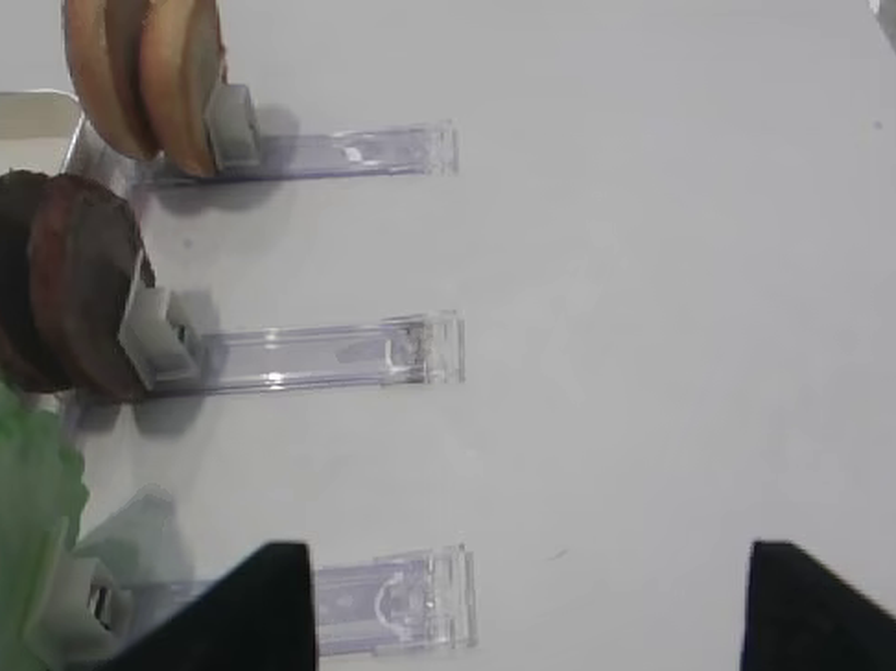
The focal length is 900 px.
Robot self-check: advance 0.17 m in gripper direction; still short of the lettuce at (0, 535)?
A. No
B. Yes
A

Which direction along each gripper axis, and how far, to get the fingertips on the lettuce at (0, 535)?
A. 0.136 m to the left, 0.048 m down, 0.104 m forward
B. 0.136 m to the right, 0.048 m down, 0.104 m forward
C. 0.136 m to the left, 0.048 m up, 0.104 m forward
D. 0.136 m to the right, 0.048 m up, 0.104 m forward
A

